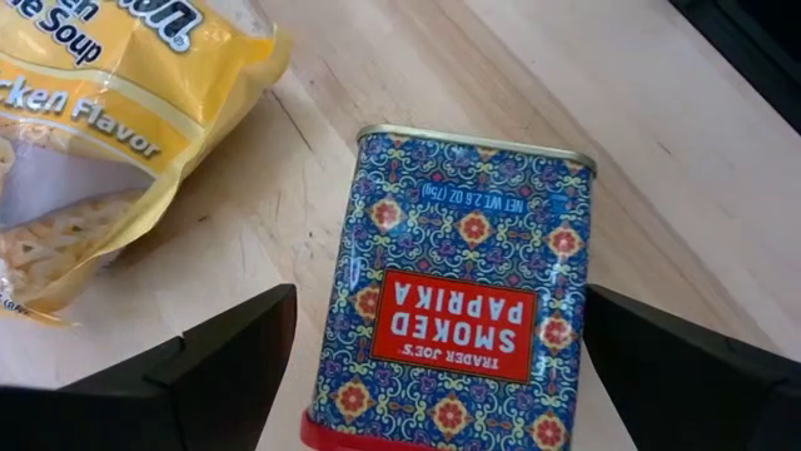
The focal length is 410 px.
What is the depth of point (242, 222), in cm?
14.7
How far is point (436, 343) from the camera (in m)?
0.09
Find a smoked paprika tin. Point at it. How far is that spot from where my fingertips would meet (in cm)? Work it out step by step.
Where the fingertips would meet: pixel (441, 300), depth ≈ 11.0 cm
Smoked paprika tin: pixel (463, 288), depth ≈ 9.6 cm
Forward = object depth - fingertip depth = 9.6 - 11.0 = -1.4 cm
Right of the fingertips ≈ 0.4 cm
Down from the fingertips ≈ -0.5 cm
Distance = √(forward² + right² + down²) = √((-1.4)² + 0.4² + (-0.5)²) = 1.5 cm
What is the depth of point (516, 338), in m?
0.09
